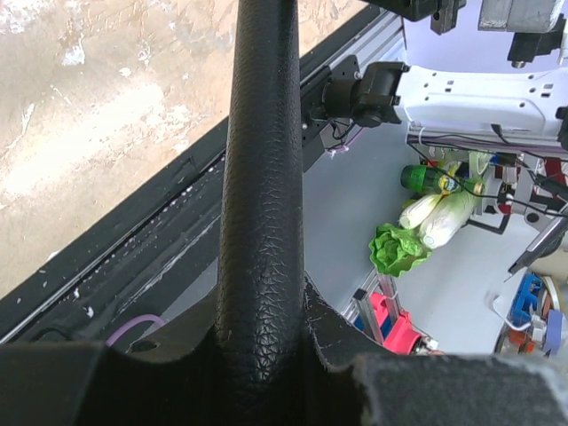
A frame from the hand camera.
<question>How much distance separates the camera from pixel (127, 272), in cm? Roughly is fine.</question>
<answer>41</answer>
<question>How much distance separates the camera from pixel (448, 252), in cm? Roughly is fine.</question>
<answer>260</answer>
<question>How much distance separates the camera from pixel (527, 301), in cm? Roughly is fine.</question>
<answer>237</answer>
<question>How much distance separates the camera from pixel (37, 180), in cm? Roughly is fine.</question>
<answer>32</answer>
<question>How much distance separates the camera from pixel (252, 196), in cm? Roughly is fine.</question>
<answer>9</answer>
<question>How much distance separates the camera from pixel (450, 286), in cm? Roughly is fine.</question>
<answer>243</answer>
